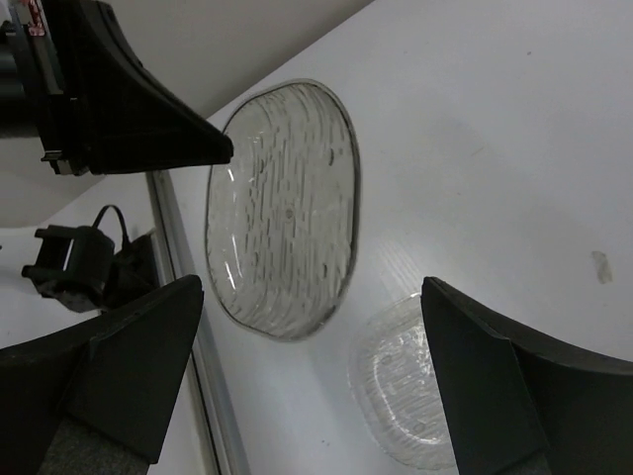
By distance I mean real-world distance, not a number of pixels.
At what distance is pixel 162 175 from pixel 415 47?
0.456 metres

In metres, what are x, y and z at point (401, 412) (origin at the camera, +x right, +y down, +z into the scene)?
(0.069, 0.162, 0.352)

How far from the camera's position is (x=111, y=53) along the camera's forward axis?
0.219 meters

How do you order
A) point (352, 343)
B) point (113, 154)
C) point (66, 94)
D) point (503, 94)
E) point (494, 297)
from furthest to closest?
point (503, 94) > point (352, 343) > point (494, 297) > point (113, 154) > point (66, 94)

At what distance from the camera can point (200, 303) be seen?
0.490ft

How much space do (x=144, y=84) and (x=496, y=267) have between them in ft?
1.096

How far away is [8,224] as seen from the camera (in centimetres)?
69.6

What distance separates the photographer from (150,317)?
106 mm

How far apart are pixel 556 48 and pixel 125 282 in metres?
0.606

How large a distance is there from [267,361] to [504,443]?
14.78 inches

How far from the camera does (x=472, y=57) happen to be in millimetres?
508

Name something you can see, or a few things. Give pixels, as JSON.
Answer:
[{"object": "held plate", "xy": [282, 208]}]

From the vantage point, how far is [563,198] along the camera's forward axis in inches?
15.00

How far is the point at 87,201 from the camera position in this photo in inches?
27.59

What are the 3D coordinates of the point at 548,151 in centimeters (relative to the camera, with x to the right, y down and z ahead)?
(23.7, -8.8, 40.9)

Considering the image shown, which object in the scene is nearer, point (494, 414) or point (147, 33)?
point (494, 414)

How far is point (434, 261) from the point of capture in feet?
1.323

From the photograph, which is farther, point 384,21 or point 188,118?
point 384,21
